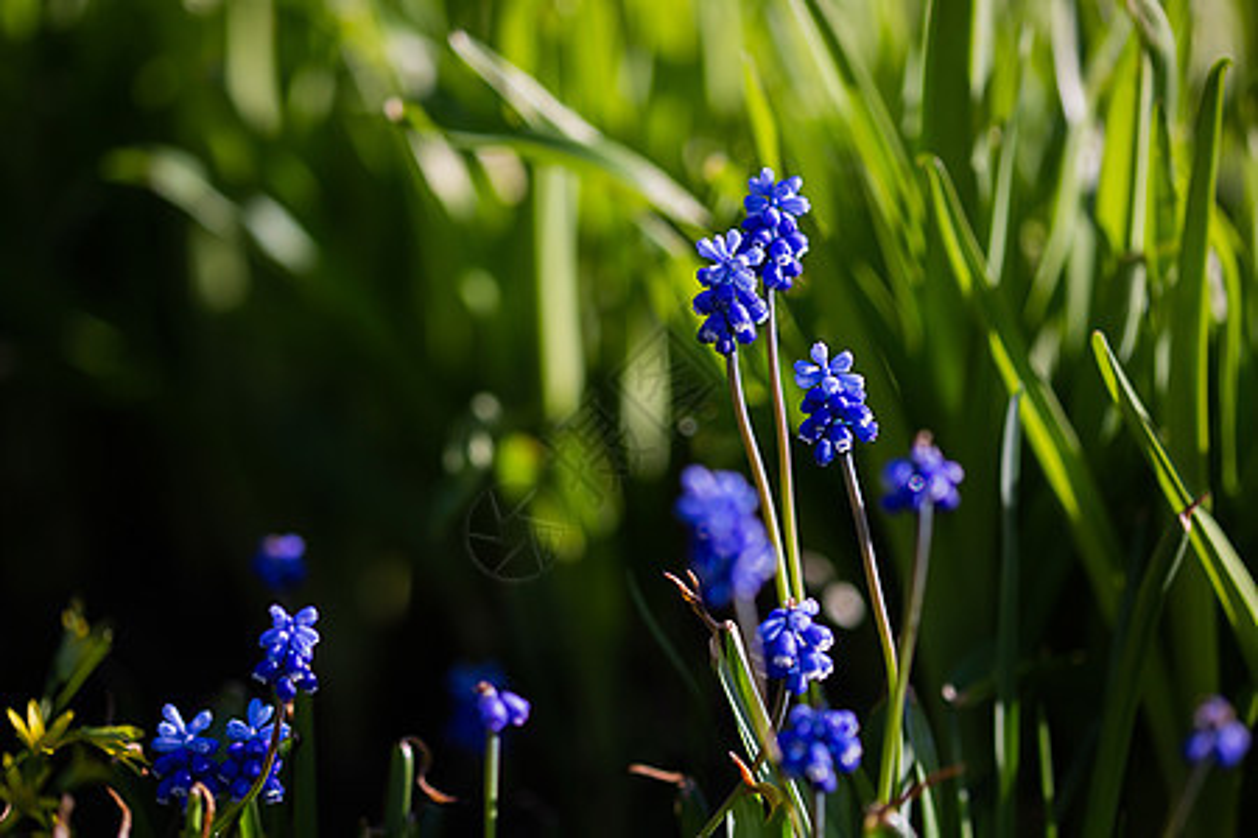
The real-world width of the green grass blade near column 1038, row 395 is close to 1 cm.
From where the picture was taken, the green stem near column 784, row 456 is about 44 cm away.
At its longest, the clustered bell-shaped floret near column 725, row 534 measures roughly 3 cm.
